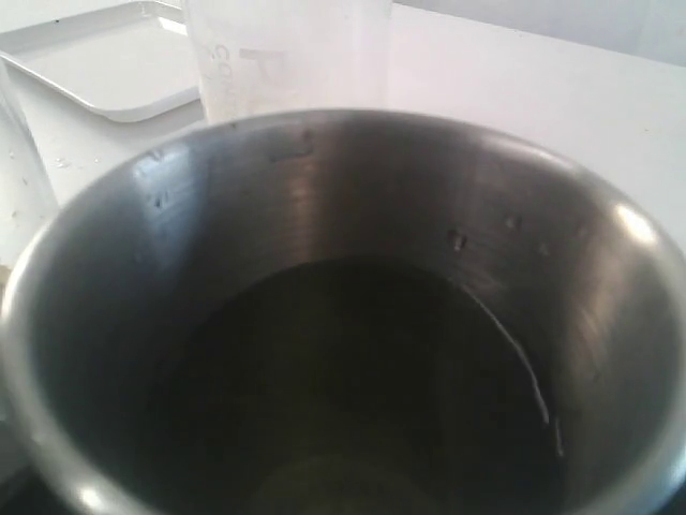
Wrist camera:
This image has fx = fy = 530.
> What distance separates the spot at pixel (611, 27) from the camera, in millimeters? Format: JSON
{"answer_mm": 501}
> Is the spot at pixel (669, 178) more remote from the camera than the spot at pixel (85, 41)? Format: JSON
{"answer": false}
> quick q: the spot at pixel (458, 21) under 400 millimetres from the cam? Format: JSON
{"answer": false}
